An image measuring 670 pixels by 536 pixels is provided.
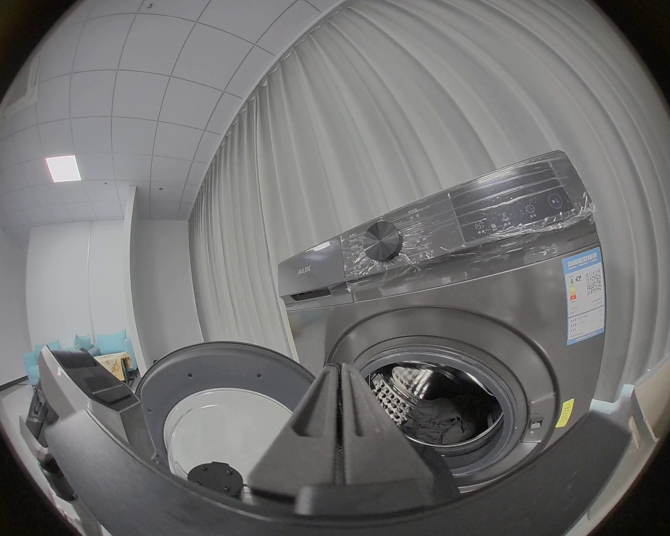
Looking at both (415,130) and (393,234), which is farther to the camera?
(415,130)

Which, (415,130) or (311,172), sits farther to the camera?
(311,172)

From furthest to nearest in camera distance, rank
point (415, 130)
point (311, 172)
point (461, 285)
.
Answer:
point (311, 172) → point (415, 130) → point (461, 285)

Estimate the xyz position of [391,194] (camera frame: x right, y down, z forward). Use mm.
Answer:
(233, -303, 704)

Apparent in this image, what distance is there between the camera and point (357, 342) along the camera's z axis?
1.070ft

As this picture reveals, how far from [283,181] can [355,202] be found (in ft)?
1.715

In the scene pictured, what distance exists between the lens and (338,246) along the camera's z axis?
13.07 inches

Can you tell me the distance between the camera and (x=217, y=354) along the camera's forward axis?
0.279 meters

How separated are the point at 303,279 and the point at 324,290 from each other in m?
0.055

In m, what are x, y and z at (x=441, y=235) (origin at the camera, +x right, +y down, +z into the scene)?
(0.138, -0.043, 0.217)

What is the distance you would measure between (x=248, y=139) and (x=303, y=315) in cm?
177.4

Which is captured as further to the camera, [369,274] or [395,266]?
[369,274]

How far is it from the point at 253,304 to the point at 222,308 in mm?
842

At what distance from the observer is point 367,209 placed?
814mm

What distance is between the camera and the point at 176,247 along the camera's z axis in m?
2.932

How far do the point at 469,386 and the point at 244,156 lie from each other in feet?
6.951

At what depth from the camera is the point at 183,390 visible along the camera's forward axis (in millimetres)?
233

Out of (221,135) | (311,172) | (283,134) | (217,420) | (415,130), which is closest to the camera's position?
(217,420)

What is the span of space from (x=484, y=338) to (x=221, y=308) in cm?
233.1

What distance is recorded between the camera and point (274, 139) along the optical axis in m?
1.107

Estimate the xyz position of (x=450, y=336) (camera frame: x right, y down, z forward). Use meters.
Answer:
(0.165, 0.097, 0.224)

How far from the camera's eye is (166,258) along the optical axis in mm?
2754

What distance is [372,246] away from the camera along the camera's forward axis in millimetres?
272
